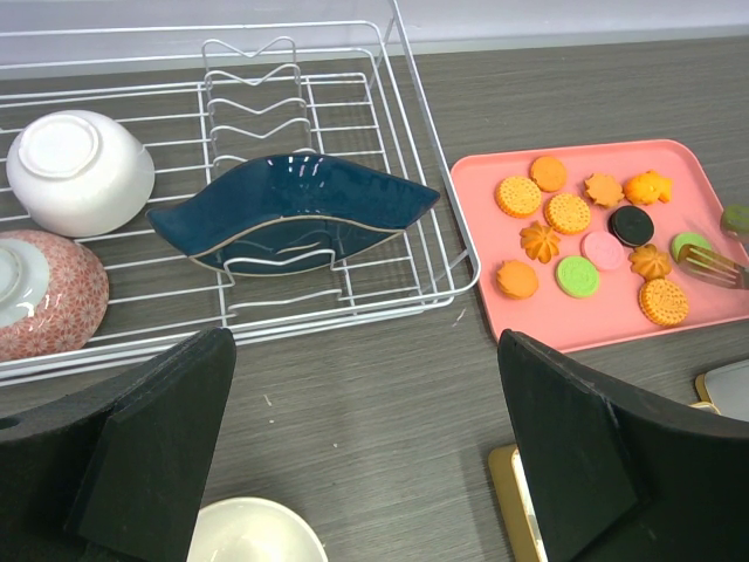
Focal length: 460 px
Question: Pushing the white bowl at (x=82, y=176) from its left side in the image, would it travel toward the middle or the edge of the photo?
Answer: The middle.

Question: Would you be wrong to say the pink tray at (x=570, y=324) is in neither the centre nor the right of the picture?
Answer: Yes.

